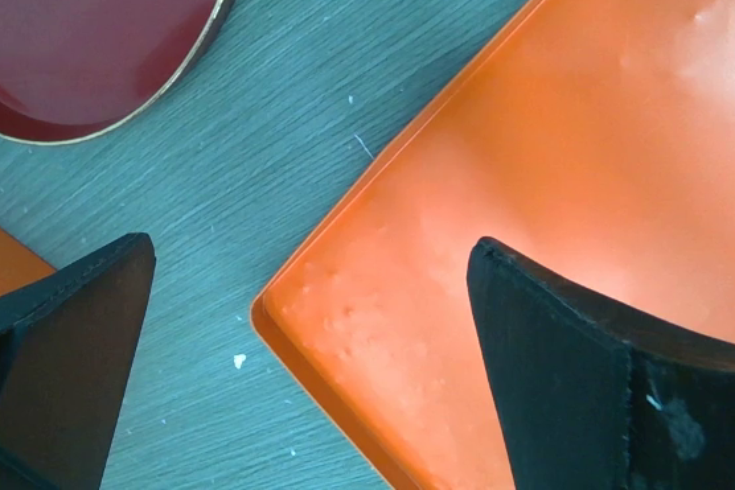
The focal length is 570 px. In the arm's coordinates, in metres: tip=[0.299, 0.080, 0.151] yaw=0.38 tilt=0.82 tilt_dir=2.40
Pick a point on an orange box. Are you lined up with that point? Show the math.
Orange box: at (648, 140)
Where the gripper would land if lowered straight down: (431, 178)
Gap right in the image ≈ 0.090 m
Gap up in the image ≈ 0.021 m
Image right, in the arm's axes = (cos(yaw), sin(yaw)) = (cos(0.38), sin(0.38)) = (0.929, 0.371)
Image up, in the arm's axes = (-sin(yaw), cos(yaw)) = (-0.371, 0.929)
Move = gap right × image right + gap up × image up = 0.090 × (0.929, 0.371) + 0.021 × (-0.371, 0.929) = (0.076, 0.053) m
New position = tip + move = (0.299, 0.080) + (0.076, 0.053) = (0.375, 0.133) m
Distance to move = √(0.076² + 0.053²) = 0.093 m
Lined up (within 0.02 m)? 0.093 ≥ 0.02, so no
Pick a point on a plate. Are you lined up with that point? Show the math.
Plate: at (53, 46)
Where the gripper would land if lowered straight down: (431, 178)
Gap right in the image ≈ -0.235 m
Gap up in the image ≈ 0.068 m
Image right, in the arm's axes = (cos(yaw), sin(yaw)) = (cos(0.38), sin(0.38)) = (0.929, 0.371)
Image up, in the arm's axes = (-sin(yaw), cos(yaw)) = (-0.371, 0.929)
Move = gap right × image right + gap up × image up = -0.235 × (0.929, 0.371) + 0.068 × (-0.371, 0.929) = (-0.244, -0.024) m
New position = tip + move = (0.299, 0.080) + (-0.244, -0.024) = (0.055, 0.056) m
Distance to move = √((-0.244)² + (-0.024)²) = 0.245 m
Lined up (within 0.02 m)? 0.245 ≥ 0.02, so no
